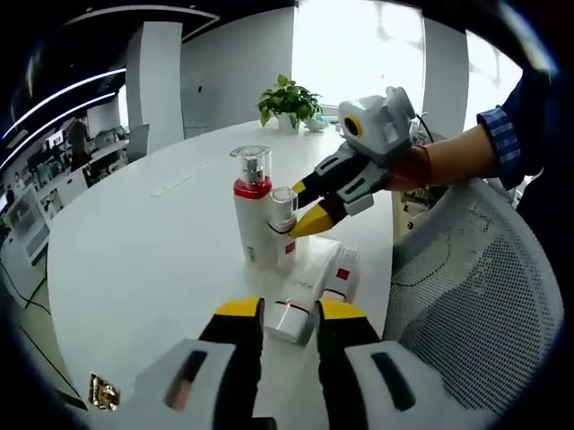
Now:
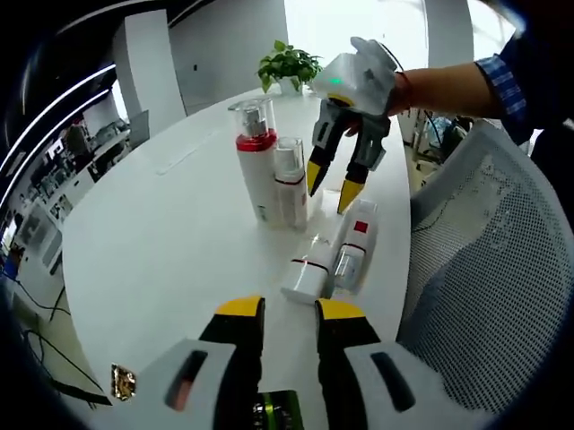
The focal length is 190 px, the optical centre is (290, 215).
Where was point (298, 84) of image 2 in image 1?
[295, 121]
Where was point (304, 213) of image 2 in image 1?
[290, 259]
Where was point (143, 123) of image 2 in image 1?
[142, 136]
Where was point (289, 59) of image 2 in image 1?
[290, 95]
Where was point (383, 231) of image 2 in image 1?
[363, 279]
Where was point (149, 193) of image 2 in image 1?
[141, 214]
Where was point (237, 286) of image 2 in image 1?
hidden
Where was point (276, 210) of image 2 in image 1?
[265, 253]
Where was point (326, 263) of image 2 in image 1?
[308, 307]
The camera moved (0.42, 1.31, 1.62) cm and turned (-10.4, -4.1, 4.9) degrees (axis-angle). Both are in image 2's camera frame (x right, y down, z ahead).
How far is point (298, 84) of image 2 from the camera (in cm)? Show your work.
Match in image 1: (295, 121)
Lens distortion: too large to triangulate
Depth: about 89.0 cm
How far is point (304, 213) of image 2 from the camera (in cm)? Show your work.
Match in image 1: (290, 259)
Lens distortion: small
Without the rotation = (290, 259) rotated by (10.4, 4.1, -4.9) degrees = (306, 223)
Disparity in y = 223 - 213 = 10 px
Pixels from centre = 223 - 215 = 8 px
Depth = (focal length * move down - pixels from centre * move ahead) / disparity = (190 * 1.31 - 8 * 1.62) / 10 = (248.9 - 12.96) / 10 = 235.94 / 10 = 23.6 cm
